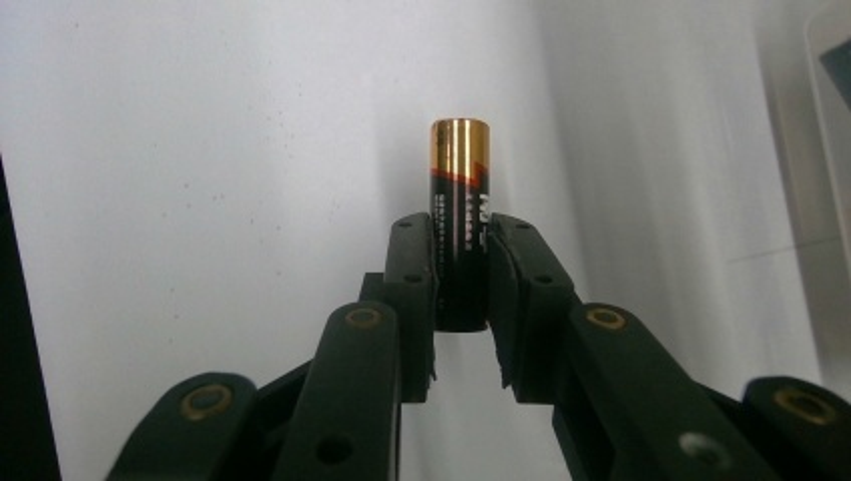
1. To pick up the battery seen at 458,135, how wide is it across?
Roughly 1.1 centimetres.
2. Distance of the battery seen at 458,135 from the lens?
Roughly 8.9 centimetres.
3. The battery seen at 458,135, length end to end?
Roughly 4.6 centimetres.
